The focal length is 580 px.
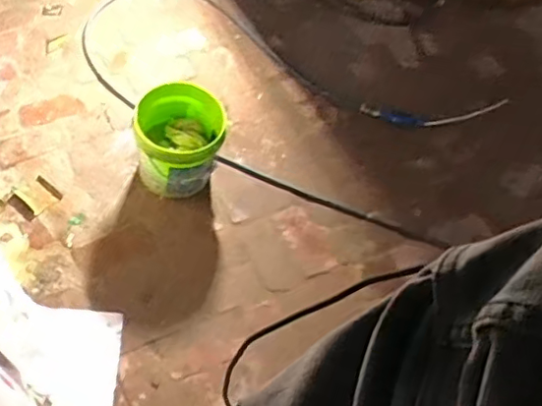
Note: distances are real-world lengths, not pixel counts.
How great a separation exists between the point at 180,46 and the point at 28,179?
677mm

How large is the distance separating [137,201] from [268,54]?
0.691m

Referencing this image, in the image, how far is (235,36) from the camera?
193.6 cm

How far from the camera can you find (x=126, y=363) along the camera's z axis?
1415 millimetres

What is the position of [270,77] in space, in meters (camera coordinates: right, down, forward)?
(-0.013, -0.412, 1.942)

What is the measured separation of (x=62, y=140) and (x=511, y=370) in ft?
5.407

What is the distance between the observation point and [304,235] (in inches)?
68.75

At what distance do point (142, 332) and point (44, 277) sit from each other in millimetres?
302

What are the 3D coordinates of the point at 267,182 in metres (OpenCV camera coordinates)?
(-0.021, -0.062, 1.788)

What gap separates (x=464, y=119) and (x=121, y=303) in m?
1.380

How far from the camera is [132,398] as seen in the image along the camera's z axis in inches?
54.14

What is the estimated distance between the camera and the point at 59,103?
1.726m

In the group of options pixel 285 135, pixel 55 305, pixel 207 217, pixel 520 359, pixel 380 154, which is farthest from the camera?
pixel 380 154

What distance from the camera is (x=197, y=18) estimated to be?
6.355 ft

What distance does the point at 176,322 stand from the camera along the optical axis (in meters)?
1.525

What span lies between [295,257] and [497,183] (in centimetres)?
91.0

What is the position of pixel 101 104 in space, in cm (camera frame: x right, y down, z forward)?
(-53.2, -30.9, 176.2)

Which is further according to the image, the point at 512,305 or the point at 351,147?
the point at 351,147

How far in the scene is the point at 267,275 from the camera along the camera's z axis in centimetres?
165.3

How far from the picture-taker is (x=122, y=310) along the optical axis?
1479 mm

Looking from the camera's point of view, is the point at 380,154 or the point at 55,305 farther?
the point at 380,154

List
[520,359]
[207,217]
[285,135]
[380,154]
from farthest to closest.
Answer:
[380,154] → [285,135] → [207,217] → [520,359]

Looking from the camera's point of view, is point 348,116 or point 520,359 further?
point 348,116
